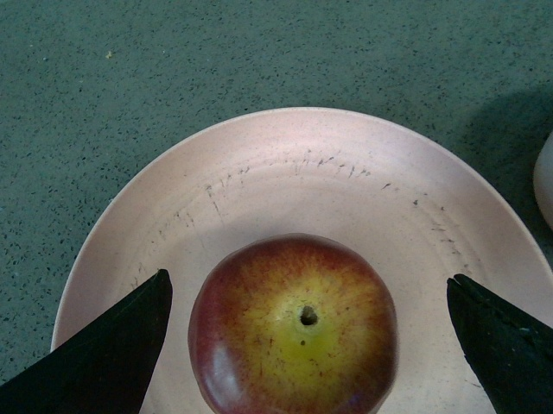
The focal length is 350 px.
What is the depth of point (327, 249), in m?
0.116
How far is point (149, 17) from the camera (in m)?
0.290
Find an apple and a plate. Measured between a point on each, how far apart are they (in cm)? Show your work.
Apple: pixel (292, 328), depth ≈ 10.3 cm
Plate: pixel (354, 178), depth ≈ 20.2 cm
Gap in the image plane ≈ 6.8 cm
Depth gap = 20.2 - 10.3 = 9.9 cm
Distance = √(gap in the image plane² + depth gap²) = √(6.8² + 9.9²) = 12.0 cm
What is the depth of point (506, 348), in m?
0.078
